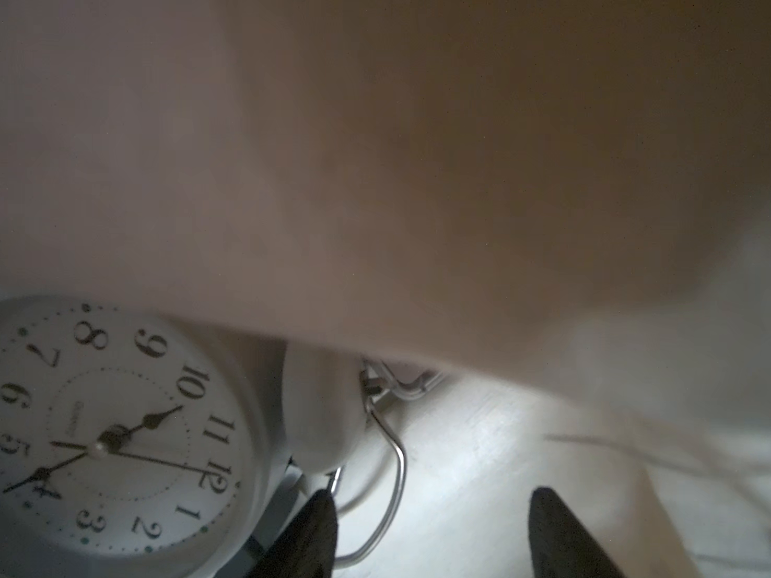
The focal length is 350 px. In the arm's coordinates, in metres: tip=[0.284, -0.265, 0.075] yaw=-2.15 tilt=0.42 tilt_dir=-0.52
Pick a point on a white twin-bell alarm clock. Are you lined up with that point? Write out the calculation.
White twin-bell alarm clock: pixel (97, 434)
Spot straight below the gripper: (435, 421)
Gap right in the image ≈ -0.109 m
Gap up in the image ≈ 0.012 m (measured parallel to the ground, though from here the point appears below the landing spot)
Image right, in the arm's axes = (cos(yaw), sin(yaw)) = (cos(-2.15), sin(-2.15)) = (-0.547, -0.837)
Image up, in the arm's axes = (-sin(yaw), cos(yaw)) = (0.837, -0.547)
Move = gap right × image right + gap up × image up = -0.109 × (-0.547, -0.837) + 0.012 × (0.837, -0.547) = (0.070, 0.085) m
Target = tip + move = (0.284, -0.265) + (0.070, 0.085) = (0.354, -0.180) m
Length of the move = √(0.070² + 0.085²) = 0.110 m
Lined up (within 0.02 m)? 0.110 ≥ 0.02, so no
